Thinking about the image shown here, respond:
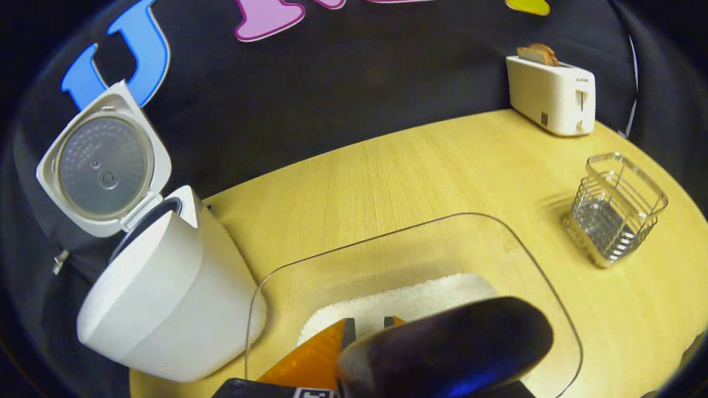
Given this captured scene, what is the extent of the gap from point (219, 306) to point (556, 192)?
0.468 metres

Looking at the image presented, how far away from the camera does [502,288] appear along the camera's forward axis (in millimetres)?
212

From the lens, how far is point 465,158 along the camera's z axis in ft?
1.346

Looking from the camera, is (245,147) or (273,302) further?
(245,147)

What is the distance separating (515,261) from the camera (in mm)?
232

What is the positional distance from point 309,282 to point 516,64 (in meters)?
0.623

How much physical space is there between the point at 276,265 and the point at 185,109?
376 millimetres

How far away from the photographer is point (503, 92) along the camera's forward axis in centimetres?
46.1

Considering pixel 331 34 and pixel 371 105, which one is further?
pixel 371 105

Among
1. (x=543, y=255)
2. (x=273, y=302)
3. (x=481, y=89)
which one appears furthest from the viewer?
(x=481, y=89)

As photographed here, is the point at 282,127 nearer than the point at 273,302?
No

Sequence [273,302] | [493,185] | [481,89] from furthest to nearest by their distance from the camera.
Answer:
[481,89]
[493,185]
[273,302]

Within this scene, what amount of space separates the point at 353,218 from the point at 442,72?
0.368 m

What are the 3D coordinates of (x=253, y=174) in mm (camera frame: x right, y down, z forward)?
(-238, -68, 559)

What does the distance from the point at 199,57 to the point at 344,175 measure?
0.379 metres

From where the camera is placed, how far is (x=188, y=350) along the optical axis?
170mm

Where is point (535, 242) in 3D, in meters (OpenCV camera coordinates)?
(0.221, 0.055, 0.240)

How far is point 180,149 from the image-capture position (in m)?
0.439

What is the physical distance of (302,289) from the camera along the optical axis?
0.298 m

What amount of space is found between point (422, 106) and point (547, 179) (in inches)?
11.70

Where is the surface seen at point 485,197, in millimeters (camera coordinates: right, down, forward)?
(191, -6, 325)

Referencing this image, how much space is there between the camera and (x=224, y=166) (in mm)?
518

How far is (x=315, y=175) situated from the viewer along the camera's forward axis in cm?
50.4
